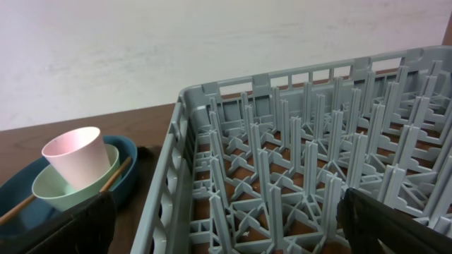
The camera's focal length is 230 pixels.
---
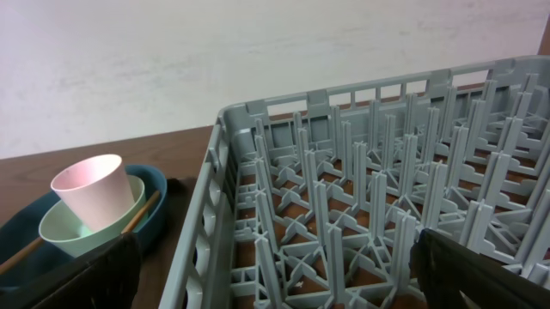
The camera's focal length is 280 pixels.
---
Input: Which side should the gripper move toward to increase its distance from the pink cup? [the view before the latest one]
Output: Right
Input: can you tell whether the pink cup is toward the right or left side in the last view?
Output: Left
